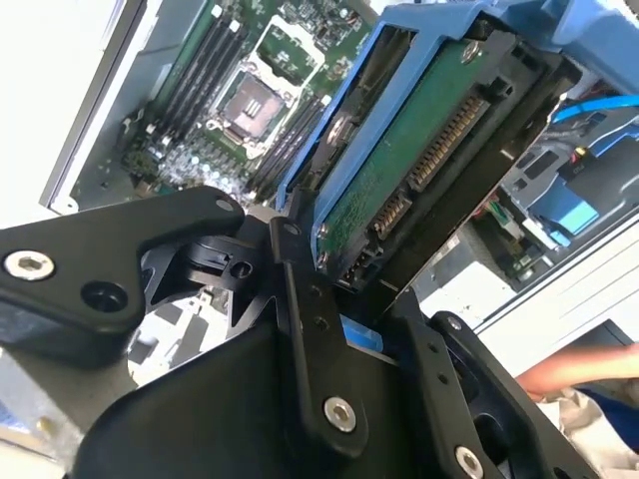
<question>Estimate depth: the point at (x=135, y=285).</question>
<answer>2.8in</answer>
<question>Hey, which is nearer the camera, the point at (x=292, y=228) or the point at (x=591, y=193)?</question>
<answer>the point at (x=292, y=228)</answer>
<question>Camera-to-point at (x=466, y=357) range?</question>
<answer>4.3in</answer>
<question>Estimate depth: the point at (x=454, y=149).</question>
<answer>3.7in</answer>
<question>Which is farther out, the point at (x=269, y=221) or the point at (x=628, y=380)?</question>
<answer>the point at (x=628, y=380)</answer>
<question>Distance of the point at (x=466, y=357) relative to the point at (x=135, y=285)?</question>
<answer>3.4in</answer>
